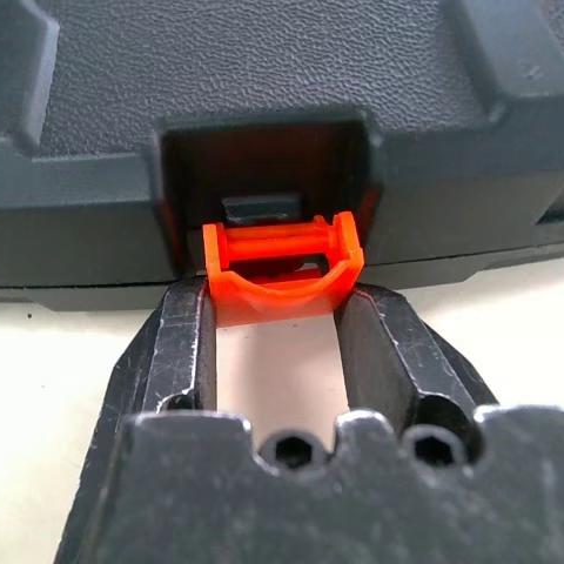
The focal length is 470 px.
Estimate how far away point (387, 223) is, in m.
0.09
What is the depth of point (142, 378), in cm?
6.7
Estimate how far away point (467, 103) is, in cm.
7.8
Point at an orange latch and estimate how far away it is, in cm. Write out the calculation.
Location: (309, 293)
Endpoints: (208, 276), (362, 258)
Size in pixels = sqrt((362 - 208)^2 + (276 - 258)^2) = 155 px
Physical size ≈ 2.8 cm
Depth = focal length * physical size / size in pixels = 470 * 2.8 / 155 = 8.5 cm
